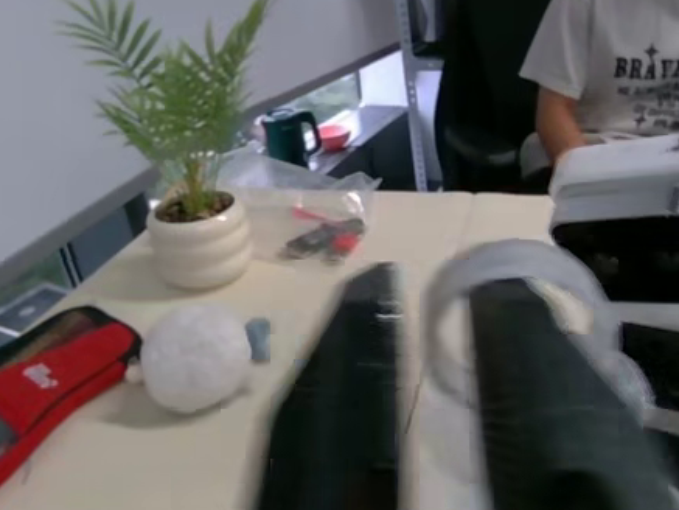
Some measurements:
- The spot at <563, 347> — depth? Measure in cm.
- Roughly 7.4 centimeters
- Along the viewing direction, how far away is the spot at <653, 59>? Measure in cm.
- Roughly 102.9 centimeters
- Estimate the camera's range to the spot at <48, 401>. Measure in cm.
- Roughly 44.6 centimeters
- Need the farther of the spot at <650, 111> and the spot at <605, 395> from the camera.
- The spot at <650, 111>
- What is the depth value of the spot at <536, 61>? Measure in cm.
- Roughly 110.9 centimeters
